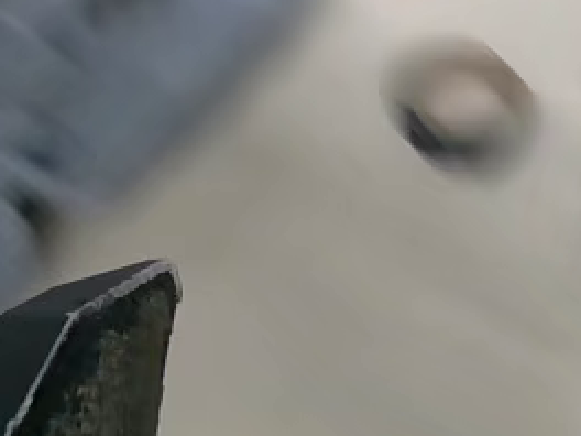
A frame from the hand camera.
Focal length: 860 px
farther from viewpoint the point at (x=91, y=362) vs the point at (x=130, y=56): the point at (x=130, y=56)
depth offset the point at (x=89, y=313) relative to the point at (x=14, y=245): -16.4 cm
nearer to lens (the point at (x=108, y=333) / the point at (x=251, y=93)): the point at (x=108, y=333)
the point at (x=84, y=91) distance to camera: 27.3 cm
